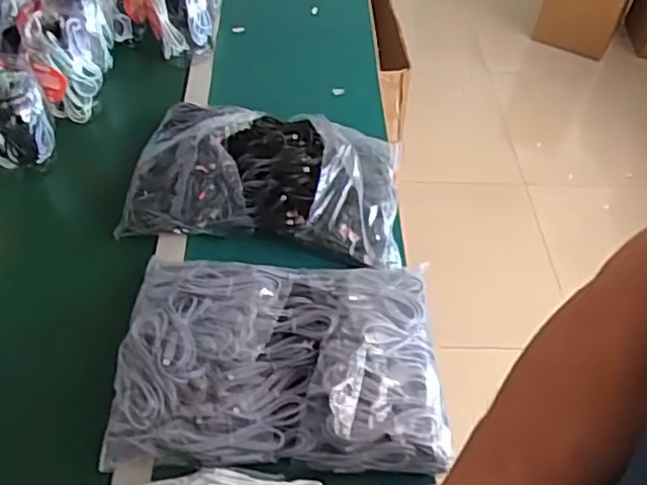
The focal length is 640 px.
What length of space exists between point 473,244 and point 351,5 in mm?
836

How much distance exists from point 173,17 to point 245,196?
380 mm

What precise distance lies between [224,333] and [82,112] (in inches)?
19.83

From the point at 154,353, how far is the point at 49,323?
0.304 metres

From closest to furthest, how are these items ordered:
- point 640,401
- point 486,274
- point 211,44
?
point 640,401 → point 211,44 → point 486,274

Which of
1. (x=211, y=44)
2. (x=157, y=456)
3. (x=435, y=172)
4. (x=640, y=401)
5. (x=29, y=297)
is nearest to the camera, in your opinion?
(x=640, y=401)

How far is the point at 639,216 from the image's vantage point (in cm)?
195.4

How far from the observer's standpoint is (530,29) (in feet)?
8.380

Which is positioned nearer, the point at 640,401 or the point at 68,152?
the point at 640,401

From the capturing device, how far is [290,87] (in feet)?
4.565

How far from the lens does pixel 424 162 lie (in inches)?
86.19

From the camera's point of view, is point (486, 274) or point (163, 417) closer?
point (163, 417)

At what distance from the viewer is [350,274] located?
2.525ft

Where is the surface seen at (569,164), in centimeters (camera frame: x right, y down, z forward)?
(78.8, -25.1, 209.4)

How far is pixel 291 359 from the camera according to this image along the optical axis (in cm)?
71.3

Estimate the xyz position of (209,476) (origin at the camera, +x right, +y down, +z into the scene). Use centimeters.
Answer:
(-10.9, 22.3, 61.1)

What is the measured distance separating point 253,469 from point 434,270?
135.6 centimetres

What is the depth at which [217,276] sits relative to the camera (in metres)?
0.753

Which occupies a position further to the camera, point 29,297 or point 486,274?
point 486,274

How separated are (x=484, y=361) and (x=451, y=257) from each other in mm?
431

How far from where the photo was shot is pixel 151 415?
25.94 inches

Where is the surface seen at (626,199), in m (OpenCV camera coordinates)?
(0.920, -0.131, 1.995)

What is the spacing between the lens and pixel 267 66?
1.338 meters
